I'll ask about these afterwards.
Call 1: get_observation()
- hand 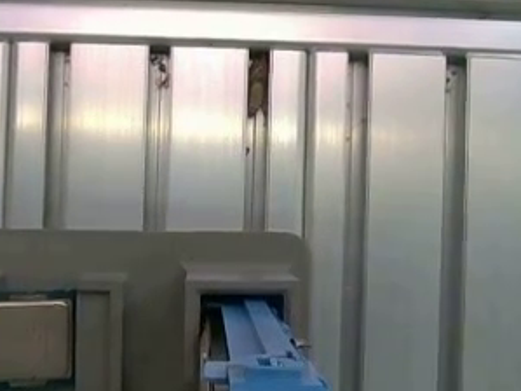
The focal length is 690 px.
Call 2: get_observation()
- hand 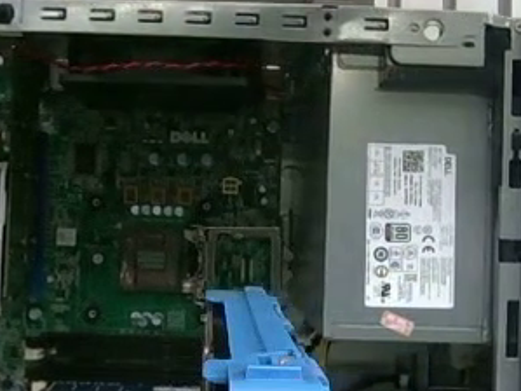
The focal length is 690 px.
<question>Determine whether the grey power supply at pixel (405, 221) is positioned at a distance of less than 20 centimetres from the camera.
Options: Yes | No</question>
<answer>No</answer>
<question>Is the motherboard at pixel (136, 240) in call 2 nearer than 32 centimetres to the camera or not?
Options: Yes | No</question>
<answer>No</answer>
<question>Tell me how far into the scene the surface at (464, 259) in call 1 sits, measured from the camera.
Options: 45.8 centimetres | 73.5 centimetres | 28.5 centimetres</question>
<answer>28.5 centimetres</answer>
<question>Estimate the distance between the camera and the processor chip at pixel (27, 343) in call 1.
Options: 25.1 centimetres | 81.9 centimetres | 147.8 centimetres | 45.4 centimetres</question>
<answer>25.1 centimetres</answer>
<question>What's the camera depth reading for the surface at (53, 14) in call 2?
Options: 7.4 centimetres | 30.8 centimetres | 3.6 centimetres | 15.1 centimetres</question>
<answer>30.8 centimetres</answer>
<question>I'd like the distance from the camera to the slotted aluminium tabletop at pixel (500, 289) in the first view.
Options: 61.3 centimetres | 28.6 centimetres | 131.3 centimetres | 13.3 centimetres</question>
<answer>28.6 centimetres</answer>
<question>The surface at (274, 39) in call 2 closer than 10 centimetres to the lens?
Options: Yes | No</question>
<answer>No</answer>
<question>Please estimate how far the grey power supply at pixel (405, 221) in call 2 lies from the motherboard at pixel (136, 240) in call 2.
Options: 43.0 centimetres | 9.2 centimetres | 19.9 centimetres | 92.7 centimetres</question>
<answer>19.9 centimetres</answer>
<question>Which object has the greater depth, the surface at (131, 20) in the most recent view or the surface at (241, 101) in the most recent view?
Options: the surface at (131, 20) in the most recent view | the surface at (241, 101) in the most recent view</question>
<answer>the surface at (241, 101) in the most recent view</answer>
